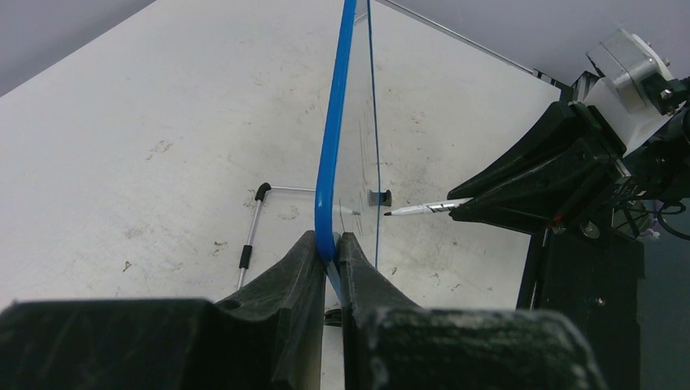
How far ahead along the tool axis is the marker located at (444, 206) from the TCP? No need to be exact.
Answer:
The along-axis distance from the fingertips to the marker located at (444, 206) works out to 0.12 m.
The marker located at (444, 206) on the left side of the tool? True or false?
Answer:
false
